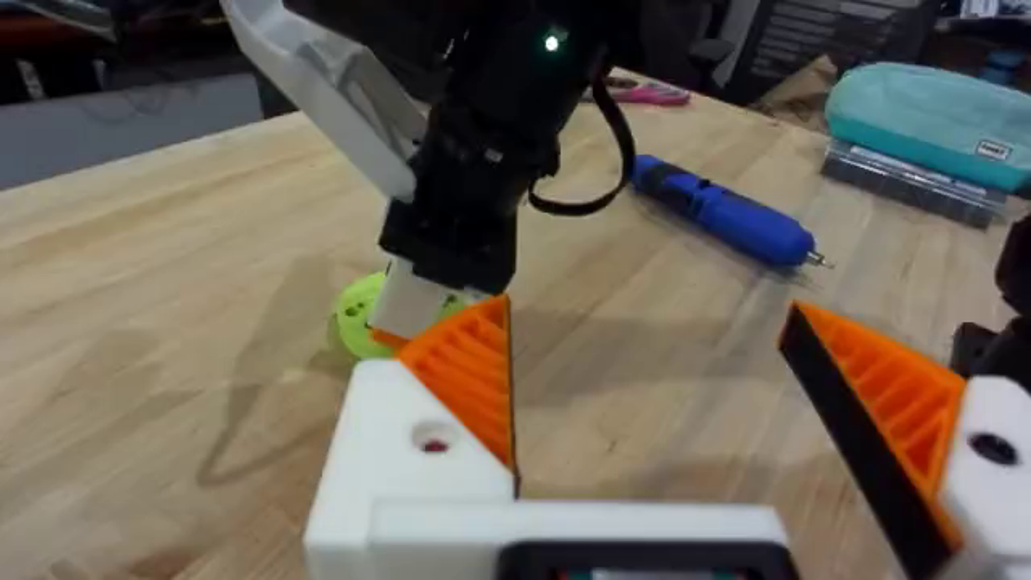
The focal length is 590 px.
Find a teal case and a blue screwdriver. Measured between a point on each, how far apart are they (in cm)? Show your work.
Teal case: at (928, 115), depth ~ 68.9 cm
Blue screwdriver: at (757, 231), depth ~ 52.9 cm
Gap across the image ~ 31.0 cm
Depth gap = 68.9 - 52.9 = 16.0 cm
Total distance = sqrt(gap across the image**2 + depth gap**2) = sqrt(31.0**2 + 16.0**2) = 34.9 cm
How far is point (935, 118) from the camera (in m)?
0.686
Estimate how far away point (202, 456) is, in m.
0.318
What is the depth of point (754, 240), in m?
0.533
